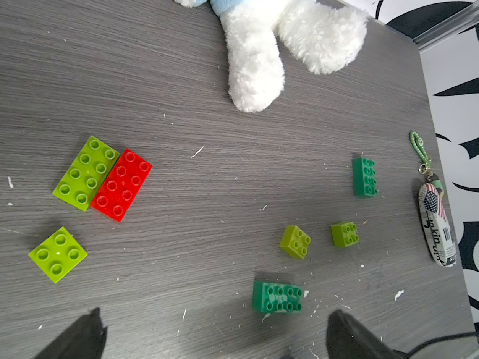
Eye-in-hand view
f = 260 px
how long is the thing, the red brick at <121, 185>
Report lengths in m. Answer in JSON.
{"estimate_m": 0.063}
Estimate how far from the lens the red brick at <121, 185> is. Report lengths in m. Answer in JSON.
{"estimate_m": 0.249}
Compute the norm of the vector from the red brick at <121, 185> to the keychain at <434, 219>. Report lengths in m. Answer in JSON.
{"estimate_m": 0.614}
Find which of the keychain and the long lime brick at <86, 173> lies farther from the camera. Answer in JSON.
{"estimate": "keychain"}
